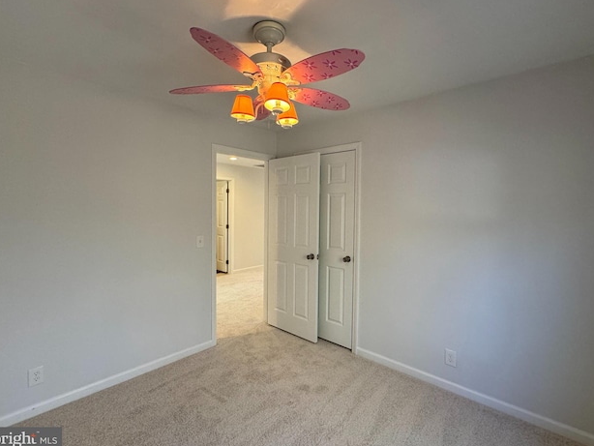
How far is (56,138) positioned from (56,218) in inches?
21.7

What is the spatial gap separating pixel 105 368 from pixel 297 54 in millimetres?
2683

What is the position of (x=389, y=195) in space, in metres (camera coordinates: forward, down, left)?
(2.69, -0.24, -0.82)

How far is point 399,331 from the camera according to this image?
2.69 meters

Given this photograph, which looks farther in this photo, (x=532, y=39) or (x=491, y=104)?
(x=491, y=104)

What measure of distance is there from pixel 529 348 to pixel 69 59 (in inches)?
139

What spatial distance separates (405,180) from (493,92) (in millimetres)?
853

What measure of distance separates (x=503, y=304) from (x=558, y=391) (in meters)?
0.58

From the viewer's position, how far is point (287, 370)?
2661mm

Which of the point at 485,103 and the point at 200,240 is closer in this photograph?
the point at 485,103

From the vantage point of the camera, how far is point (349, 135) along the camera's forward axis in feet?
9.62

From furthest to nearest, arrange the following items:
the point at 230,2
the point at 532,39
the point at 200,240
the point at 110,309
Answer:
the point at 200,240 > the point at 110,309 > the point at 532,39 > the point at 230,2

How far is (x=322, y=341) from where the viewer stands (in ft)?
10.6

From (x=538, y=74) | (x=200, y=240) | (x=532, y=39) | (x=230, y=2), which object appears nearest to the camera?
(x=230, y=2)

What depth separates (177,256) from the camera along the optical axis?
2.80 meters

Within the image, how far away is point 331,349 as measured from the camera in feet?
10.0

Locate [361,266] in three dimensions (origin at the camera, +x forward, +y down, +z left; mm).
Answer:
(2902, 417, -616)

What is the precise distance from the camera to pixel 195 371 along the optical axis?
8.67 ft

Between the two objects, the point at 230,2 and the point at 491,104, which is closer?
the point at 230,2

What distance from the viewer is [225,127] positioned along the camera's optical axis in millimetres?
3104

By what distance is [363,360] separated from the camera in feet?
9.37

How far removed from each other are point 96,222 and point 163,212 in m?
0.53

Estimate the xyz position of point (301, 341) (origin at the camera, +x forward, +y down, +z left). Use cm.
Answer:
(322, 126, -5)
